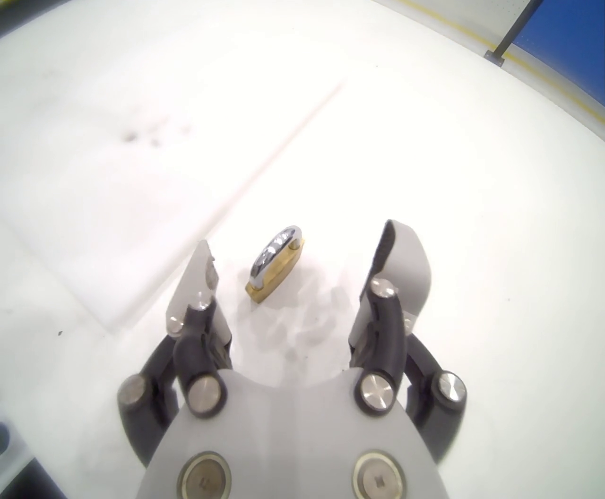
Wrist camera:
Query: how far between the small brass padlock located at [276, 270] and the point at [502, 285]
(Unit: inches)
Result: 7
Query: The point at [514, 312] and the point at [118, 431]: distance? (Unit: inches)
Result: 11
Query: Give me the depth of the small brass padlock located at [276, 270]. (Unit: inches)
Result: 5
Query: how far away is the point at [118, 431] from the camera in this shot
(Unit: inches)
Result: 5
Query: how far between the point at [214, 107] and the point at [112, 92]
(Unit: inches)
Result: 4
